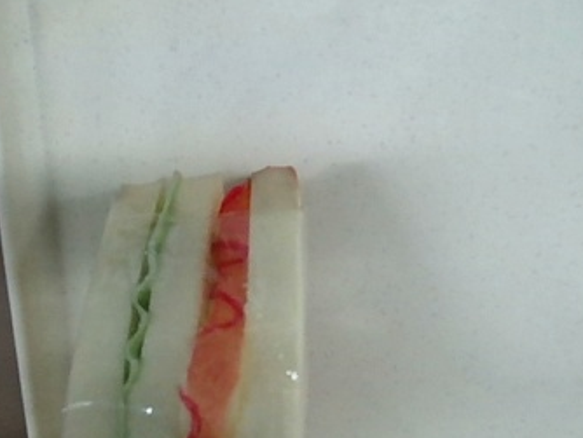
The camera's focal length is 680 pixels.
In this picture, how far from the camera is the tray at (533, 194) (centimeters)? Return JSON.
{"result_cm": 18.9}
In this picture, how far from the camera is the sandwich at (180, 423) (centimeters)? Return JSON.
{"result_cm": 13.1}
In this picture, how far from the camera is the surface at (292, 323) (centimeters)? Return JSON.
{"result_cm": 14.9}
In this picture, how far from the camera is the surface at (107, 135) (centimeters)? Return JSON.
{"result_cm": 18.9}
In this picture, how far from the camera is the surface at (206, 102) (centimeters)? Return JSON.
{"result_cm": 18.7}
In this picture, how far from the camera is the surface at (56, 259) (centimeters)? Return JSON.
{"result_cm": 19.7}
